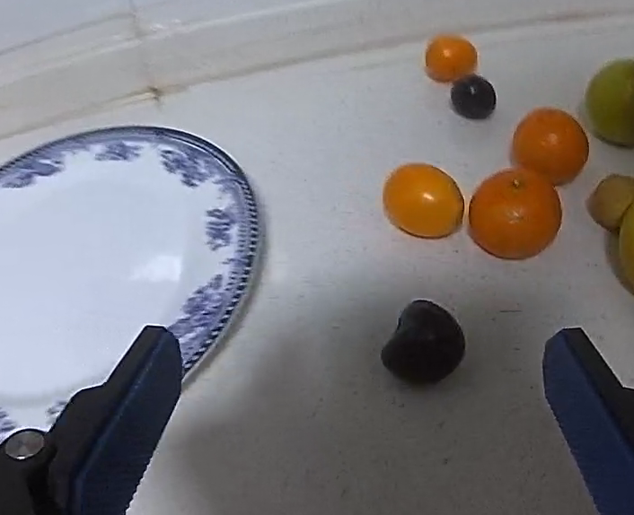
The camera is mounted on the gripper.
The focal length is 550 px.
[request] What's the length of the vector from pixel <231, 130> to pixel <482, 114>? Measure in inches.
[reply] ~6.1 in
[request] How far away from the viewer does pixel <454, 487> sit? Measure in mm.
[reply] It's 169 mm away.
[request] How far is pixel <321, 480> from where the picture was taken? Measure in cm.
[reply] Roughly 17.8 cm from the viewpoint.
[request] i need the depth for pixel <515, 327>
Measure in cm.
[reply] About 21.0 cm from the camera.
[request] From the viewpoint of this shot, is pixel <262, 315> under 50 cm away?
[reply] Yes
